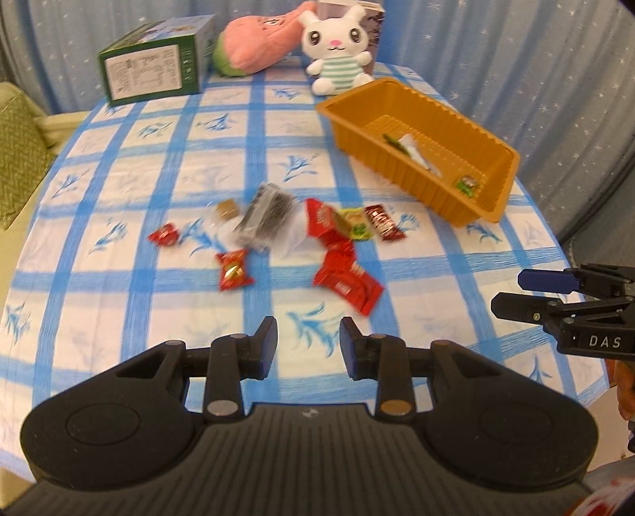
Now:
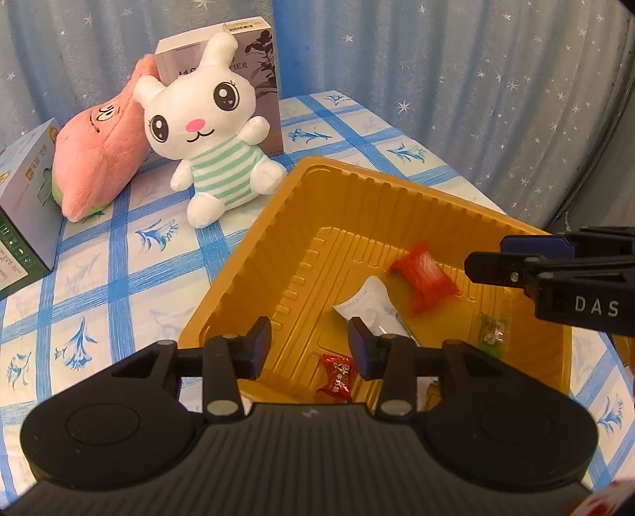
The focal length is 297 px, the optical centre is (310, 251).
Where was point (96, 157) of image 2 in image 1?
[260, 42]
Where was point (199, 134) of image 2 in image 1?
[335, 47]
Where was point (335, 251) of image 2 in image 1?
[390, 125]
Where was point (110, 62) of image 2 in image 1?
out of view
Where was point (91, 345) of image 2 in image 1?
[231, 123]
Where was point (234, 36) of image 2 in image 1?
[365, 9]
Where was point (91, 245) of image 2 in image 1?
[234, 88]
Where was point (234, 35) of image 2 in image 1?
[365, 9]
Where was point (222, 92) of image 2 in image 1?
[354, 33]
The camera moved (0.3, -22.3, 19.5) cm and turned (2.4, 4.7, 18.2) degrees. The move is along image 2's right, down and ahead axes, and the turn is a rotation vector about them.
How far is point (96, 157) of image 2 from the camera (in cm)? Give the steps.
Match in image 1: (260, 42)
Lens distortion: too large to triangulate
Depth ≈ 27.5 cm
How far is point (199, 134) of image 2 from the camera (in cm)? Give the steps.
Match in image 1: (335, 47)
Lens distortion: too large to triangulate
Depth ≈ 25.3 cm
